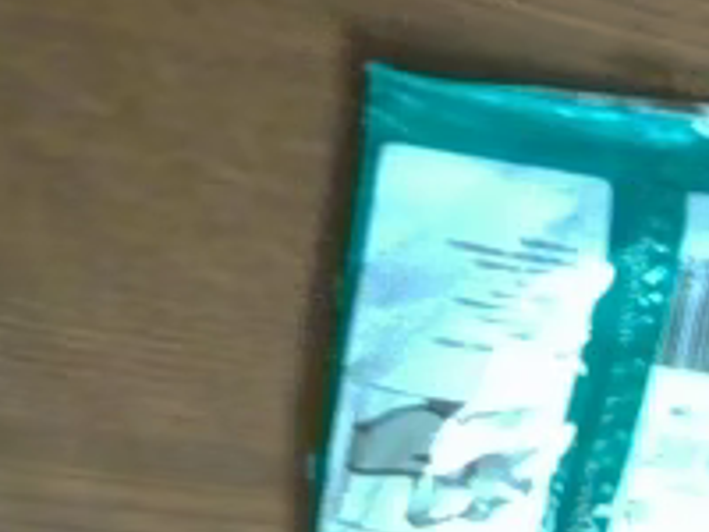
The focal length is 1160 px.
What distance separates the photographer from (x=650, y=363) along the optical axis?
0.30 metres

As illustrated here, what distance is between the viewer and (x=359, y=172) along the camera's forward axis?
0.957 feet

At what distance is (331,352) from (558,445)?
0.07 meters

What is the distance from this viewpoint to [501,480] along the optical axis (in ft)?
1.01

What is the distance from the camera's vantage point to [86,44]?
0.29m

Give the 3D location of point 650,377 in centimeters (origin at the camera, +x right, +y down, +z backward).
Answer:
(7.9, 3.0, -30.2)

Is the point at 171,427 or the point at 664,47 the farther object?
the point at 171,427

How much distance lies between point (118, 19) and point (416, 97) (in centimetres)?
7.6

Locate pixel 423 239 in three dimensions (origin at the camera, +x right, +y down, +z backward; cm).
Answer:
(1.8, -0.7, -29.1)

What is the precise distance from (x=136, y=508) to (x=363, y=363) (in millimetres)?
78

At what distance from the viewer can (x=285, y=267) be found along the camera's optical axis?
31.1 cm

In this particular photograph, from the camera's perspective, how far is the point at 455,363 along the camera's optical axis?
0.978 feet

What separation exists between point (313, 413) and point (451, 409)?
4.1 centimetres

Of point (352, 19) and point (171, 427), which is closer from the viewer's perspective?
point (352, 19)

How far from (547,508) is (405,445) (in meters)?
0.04

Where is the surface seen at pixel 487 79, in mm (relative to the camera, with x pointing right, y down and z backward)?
(35, -49, -297)

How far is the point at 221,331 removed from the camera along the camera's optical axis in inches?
12.43

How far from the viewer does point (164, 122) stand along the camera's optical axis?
0.30m

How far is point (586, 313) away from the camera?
0.969 feet
